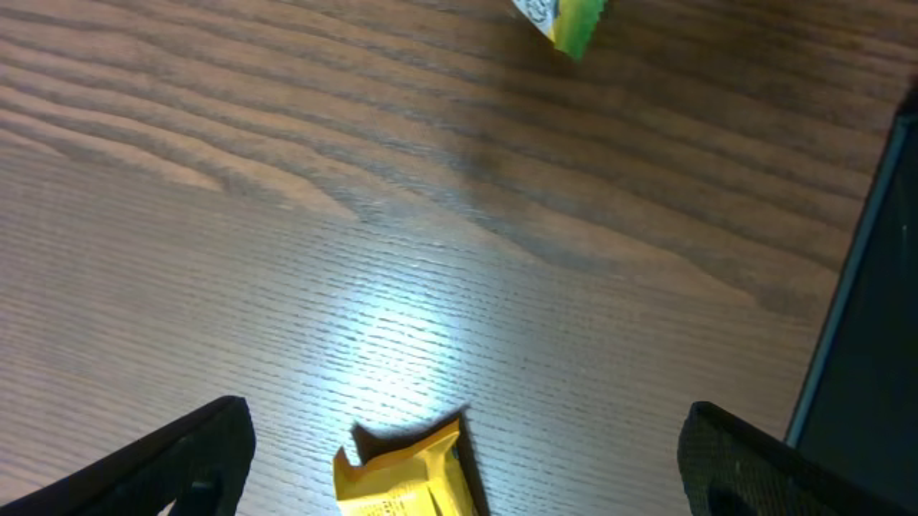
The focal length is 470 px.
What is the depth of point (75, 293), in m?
0.216
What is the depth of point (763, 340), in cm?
18.1
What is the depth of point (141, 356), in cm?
21.8
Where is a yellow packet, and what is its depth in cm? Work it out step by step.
Position in the image: (409, 482)
Edge pixels: (336, 490), (461, 468)
Apparent span = sqrt((461 - 336)**2 + (490 - 468)**2) = 127 px
Real span ~ 5.2 cm
Depth = focal length * real span / apparent span = 470 * 5.2 / 127 = 19.2 cm
